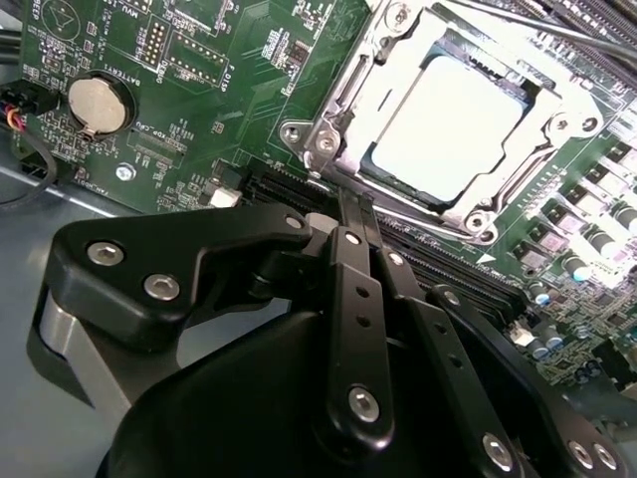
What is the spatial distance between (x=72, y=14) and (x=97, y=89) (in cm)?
2.4

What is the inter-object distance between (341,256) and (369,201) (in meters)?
0.056

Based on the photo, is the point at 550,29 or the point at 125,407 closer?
the point at 125,407

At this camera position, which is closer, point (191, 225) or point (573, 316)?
point (191, 225)

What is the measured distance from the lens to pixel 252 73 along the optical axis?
13.7 centimetres

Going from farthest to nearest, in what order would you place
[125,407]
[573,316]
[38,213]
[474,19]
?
[573,316], [38,213], [474,19], [125,407]

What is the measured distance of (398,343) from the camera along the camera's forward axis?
0.093 metres

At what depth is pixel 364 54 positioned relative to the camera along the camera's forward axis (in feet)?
0.418

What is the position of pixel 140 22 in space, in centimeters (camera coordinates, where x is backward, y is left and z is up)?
(-12.9, 5.9, 7.1)

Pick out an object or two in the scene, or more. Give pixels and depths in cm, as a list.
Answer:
- coin battery (96, 104): 13.8 cm
- cpu cover (346, 92): 13.4 cm
- thin metal rod (513, 17): 12.4 cm

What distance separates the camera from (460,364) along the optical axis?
3.27 inches

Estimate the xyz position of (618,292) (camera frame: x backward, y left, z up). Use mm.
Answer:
(-186, -144, -26)

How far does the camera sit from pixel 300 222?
0.115 meters

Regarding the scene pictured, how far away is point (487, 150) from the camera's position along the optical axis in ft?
0.470

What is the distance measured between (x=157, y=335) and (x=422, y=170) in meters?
0.111

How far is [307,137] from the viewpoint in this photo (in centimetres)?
14.8

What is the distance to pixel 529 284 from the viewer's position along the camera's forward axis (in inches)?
7.28

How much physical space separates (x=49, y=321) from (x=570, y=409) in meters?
0.112
